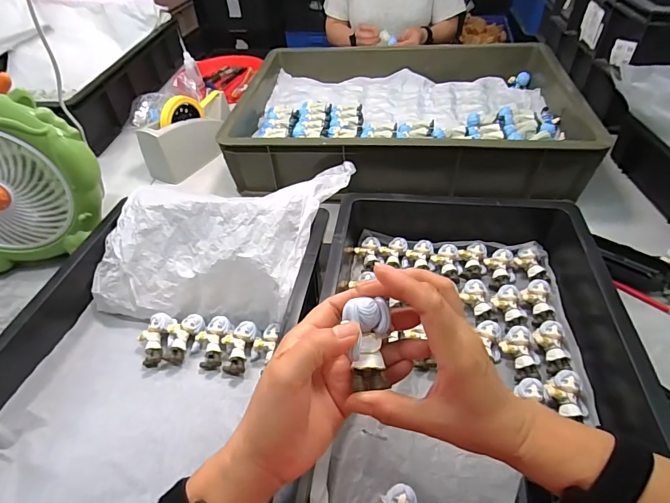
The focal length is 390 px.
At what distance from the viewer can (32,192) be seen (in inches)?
20.15

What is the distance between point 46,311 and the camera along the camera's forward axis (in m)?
0.430

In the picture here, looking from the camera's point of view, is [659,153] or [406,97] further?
[406,97]

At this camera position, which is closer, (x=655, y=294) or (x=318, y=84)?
(x=655, y=294)

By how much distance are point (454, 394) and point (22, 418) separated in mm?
432

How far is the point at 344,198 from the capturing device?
52.6 centimetres

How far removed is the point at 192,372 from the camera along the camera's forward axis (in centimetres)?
44.4

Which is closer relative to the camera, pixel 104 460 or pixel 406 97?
pixel 104 460

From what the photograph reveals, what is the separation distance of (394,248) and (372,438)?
24.9cm

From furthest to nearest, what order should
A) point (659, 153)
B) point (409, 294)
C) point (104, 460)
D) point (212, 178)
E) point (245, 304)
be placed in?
point (212, 178) > point (659, 153) > point (245, 304) > point (104, 460) > point (409, 294)

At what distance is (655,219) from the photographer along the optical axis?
0.550 m

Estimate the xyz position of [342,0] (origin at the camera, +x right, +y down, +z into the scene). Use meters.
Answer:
(0.020, -0.708, 1.107)

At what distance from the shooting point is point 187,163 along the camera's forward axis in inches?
28.15

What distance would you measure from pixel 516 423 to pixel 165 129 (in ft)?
2.174

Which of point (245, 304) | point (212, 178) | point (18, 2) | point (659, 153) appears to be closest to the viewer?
point (245, 304)

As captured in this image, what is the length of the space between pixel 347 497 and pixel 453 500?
0.309 feet

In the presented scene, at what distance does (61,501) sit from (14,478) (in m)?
0.054

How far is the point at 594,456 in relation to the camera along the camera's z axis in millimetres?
247

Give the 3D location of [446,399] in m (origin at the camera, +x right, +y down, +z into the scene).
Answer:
(0.070, 0.092, 0.246)

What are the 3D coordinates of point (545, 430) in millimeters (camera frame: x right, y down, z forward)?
(137, 117, 257)

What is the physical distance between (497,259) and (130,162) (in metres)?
0.681

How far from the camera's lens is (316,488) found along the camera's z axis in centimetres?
33.2

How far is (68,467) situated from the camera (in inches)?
14.86
